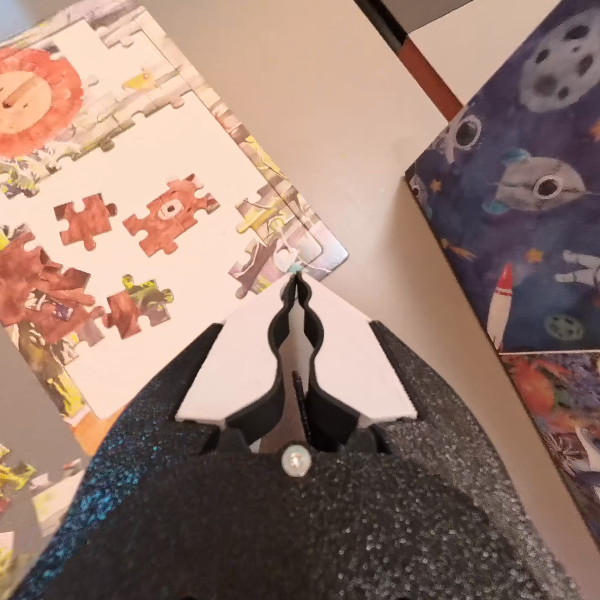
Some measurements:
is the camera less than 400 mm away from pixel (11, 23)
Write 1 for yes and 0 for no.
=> 1
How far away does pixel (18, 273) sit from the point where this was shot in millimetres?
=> 172 mm
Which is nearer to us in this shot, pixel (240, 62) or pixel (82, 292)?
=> Pixel (82, 292)
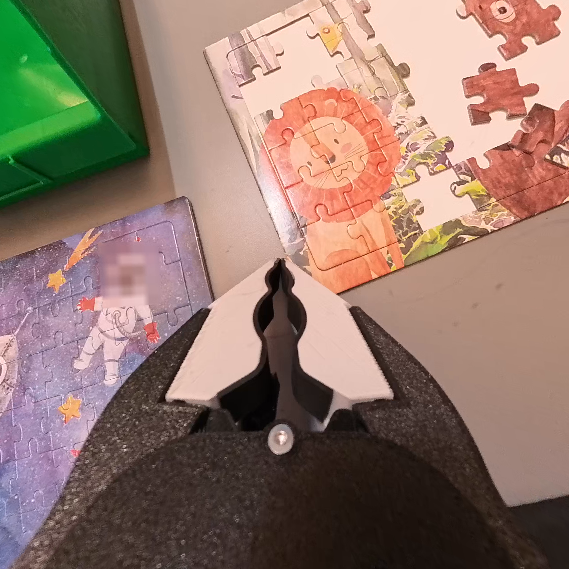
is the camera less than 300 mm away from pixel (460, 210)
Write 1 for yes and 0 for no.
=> 1
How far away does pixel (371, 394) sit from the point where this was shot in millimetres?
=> 64 mm
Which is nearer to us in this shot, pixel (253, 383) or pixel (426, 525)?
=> Pixel (426, 525)
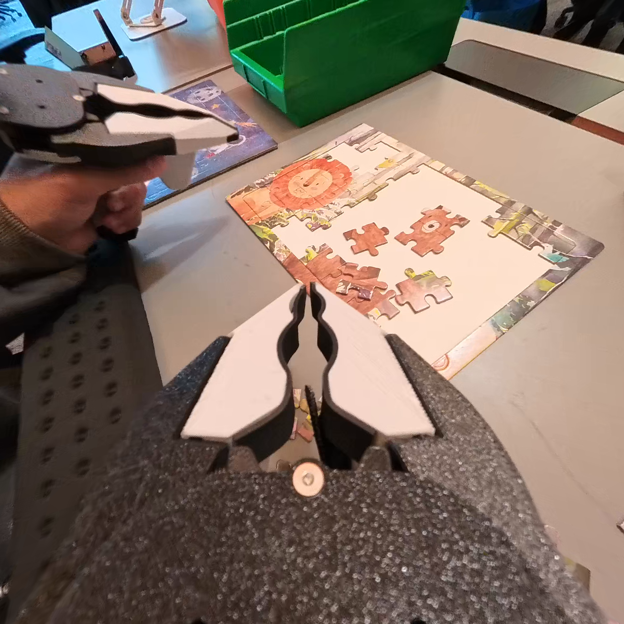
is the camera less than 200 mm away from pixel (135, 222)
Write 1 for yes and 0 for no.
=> 0
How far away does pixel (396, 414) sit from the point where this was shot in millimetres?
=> 68 mm
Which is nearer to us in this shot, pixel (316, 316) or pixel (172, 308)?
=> Pixel (316, 316)
